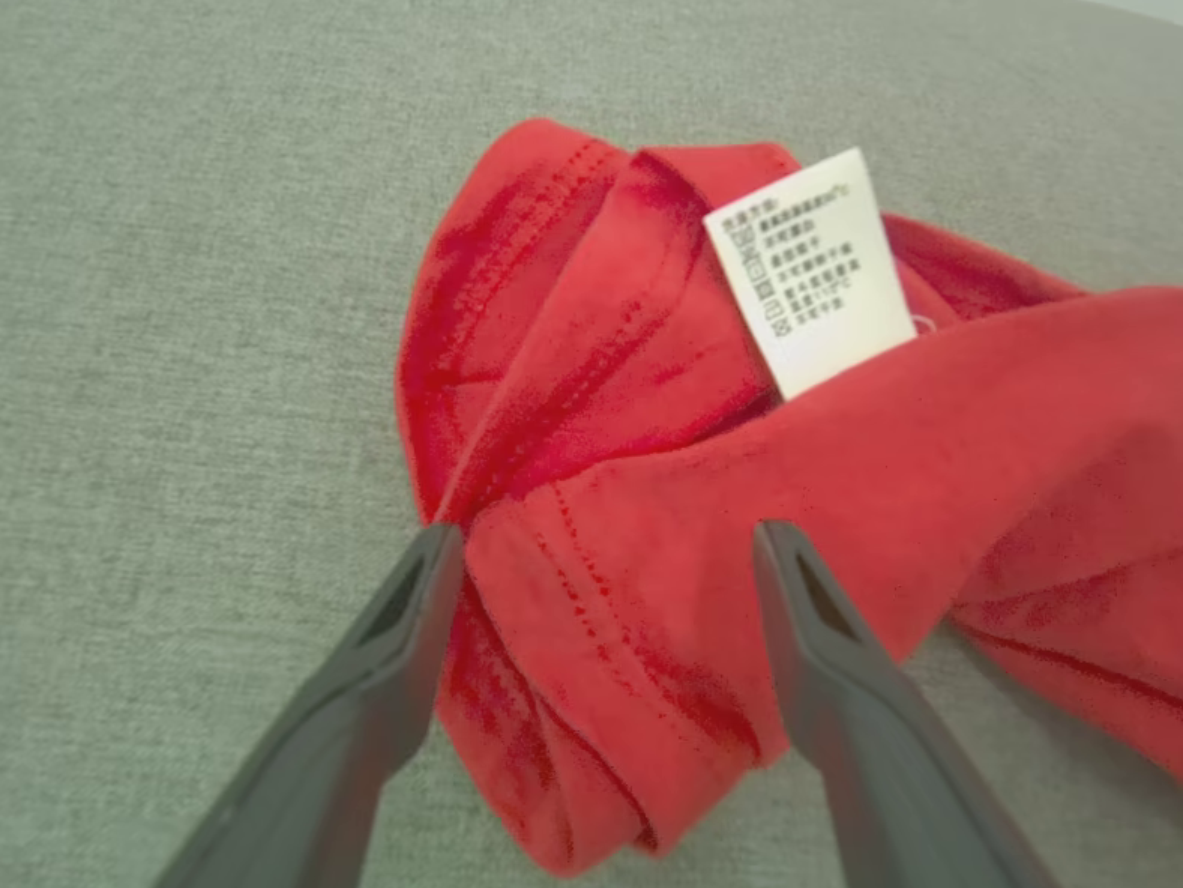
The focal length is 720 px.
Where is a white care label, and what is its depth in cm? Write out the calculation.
Position in the image: (809, 269)
Edge pixels: (776, 181), (862, 361)
Span in the image = √((862 - 776)² + (361 - 181)²) = 199 px
Real span ≈ 3.3 cm
Distance from the camera = focal length × real span / span in the image = 720 × 3.3 / 199 = 11.9 cm
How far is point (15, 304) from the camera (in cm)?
14.2
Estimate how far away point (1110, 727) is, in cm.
13.2
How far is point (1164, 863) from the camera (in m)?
0.135
